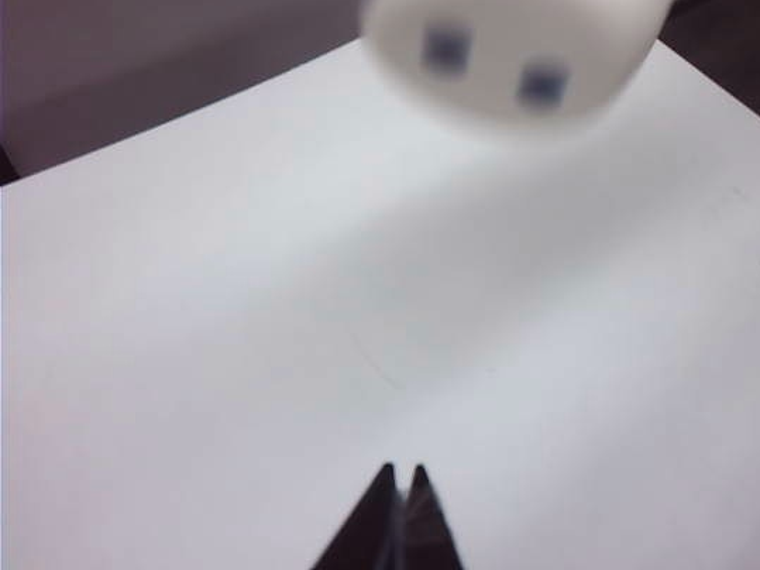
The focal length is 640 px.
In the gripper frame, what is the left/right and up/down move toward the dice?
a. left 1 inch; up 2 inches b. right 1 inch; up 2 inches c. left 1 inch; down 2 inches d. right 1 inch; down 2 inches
b
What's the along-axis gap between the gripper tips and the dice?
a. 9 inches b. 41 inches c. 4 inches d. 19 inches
c
